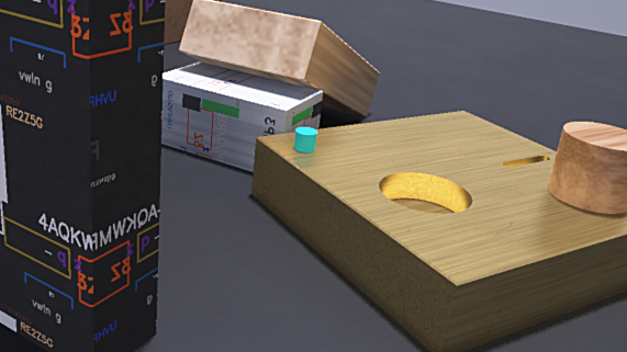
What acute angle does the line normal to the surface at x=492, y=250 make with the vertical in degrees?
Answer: 0
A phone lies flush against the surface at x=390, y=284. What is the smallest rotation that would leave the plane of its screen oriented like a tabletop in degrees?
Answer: 90
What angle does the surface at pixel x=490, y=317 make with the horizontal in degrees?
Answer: 90
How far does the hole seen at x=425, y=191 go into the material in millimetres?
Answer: 9
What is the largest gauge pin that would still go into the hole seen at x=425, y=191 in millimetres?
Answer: 28
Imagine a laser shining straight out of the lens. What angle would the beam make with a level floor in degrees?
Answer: 24
